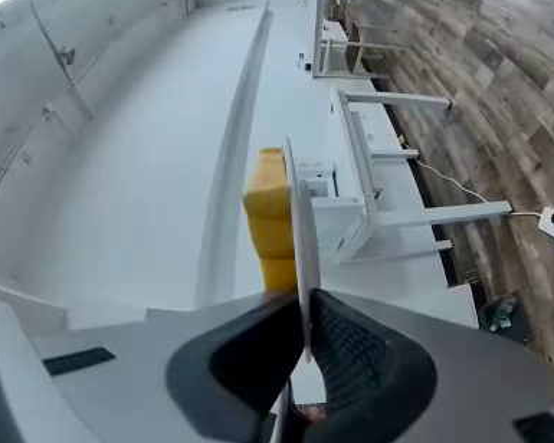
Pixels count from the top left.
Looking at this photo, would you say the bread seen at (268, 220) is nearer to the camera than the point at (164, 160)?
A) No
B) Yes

B) Yes

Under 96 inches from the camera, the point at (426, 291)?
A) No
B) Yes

B) Yes

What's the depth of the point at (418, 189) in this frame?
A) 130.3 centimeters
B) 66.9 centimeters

A) 130.3 centimeters

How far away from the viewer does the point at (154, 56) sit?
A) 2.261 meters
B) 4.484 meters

A) 2.261 meters

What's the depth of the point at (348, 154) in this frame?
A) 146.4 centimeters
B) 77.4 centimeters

B) 77.4 centimeters

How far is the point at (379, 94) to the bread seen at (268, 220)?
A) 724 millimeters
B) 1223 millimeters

B) 1223 millimeters

